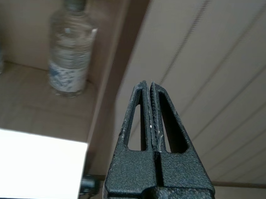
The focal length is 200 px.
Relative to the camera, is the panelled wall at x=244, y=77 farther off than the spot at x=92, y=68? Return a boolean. True
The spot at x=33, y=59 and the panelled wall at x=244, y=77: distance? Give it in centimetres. Approximately 49.9 cm.
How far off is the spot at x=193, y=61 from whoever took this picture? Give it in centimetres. Estimated at 47.5 cm.
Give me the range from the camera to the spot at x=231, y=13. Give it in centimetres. About 38.9 cm.
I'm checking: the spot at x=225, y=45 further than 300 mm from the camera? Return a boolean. True
